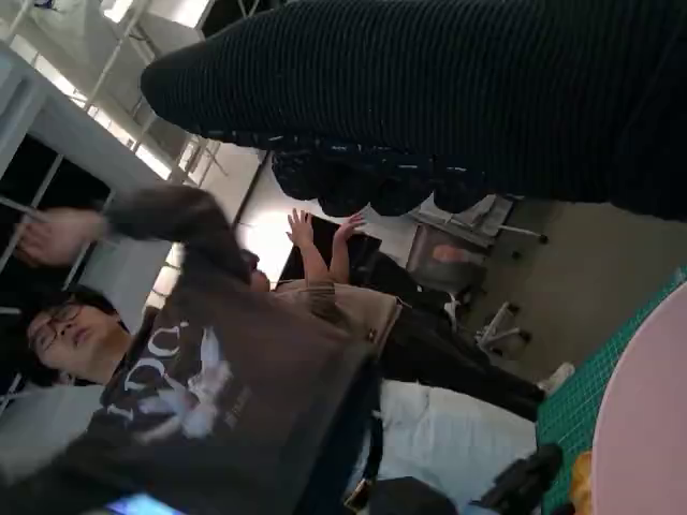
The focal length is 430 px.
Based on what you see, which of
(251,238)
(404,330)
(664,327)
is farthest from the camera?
(251,238)

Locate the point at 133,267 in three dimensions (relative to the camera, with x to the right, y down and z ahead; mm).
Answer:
(-1615, 92, 3331)

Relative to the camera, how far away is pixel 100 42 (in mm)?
2619

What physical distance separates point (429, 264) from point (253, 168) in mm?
2130

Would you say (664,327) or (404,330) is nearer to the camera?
(664,327)

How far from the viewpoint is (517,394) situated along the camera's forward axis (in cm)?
170.8

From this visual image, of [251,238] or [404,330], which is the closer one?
[404,330]

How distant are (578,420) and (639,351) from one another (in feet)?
0.638

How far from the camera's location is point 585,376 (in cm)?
45.7

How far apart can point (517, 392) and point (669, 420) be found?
1.598m

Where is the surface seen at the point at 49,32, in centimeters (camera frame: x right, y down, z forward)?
(-167.4, -127.9, 246.8)

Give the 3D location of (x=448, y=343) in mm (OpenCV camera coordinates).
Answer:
(424, 353, 1729)

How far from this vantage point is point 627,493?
260 millimetres

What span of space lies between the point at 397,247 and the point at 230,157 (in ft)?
6.737

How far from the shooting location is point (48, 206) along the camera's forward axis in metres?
2.633

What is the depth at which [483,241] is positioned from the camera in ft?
12.712

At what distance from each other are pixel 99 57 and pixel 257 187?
2089mm

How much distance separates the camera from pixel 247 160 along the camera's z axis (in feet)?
15.350

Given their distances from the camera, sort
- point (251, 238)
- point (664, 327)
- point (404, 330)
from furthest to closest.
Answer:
point (251, 238) → point (404, 330) → point (664, 327)

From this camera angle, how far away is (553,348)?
7.121 ft

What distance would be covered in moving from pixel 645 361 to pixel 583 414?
0.186 metres

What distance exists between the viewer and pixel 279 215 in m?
4.557
